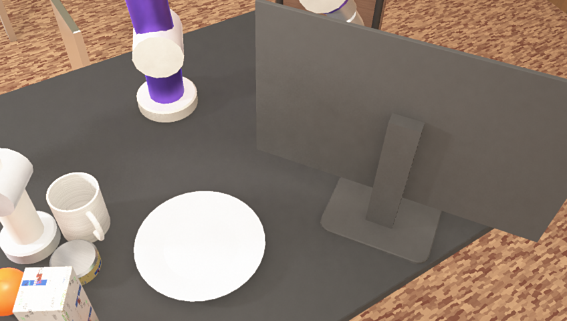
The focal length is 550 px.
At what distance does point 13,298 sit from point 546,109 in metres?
0.890

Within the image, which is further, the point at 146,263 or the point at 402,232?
the point at 402,232

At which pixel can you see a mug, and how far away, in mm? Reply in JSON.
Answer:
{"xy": [75, 197], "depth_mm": 1075}

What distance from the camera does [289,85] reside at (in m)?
0.961

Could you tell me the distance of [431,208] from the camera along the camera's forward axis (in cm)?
111.9

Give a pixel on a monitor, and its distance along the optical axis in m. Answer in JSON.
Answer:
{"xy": [409, 130], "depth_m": 0.888}

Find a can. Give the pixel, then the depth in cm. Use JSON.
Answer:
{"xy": [79, 259], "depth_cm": 98.7}

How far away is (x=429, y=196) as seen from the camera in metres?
1.015

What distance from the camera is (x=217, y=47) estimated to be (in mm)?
1473

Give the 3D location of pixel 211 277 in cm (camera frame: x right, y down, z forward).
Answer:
(-13.2, 21.5, 100.4)

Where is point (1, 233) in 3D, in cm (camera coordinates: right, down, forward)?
(-52.6, 13.5, 102.1)

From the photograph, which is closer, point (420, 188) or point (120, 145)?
point (420, 188)

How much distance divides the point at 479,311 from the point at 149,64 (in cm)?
139.0

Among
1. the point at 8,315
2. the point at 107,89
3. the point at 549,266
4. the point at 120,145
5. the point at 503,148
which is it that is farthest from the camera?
the point at 549,266

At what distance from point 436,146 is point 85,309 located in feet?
2.066

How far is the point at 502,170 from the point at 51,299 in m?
0.723

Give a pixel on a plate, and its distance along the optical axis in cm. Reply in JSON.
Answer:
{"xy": [199, 246], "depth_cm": 104.9}

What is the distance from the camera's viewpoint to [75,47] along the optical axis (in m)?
2.193

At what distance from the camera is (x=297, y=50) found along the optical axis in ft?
2.952

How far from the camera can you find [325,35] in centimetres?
85.6

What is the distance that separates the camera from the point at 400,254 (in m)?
1.043
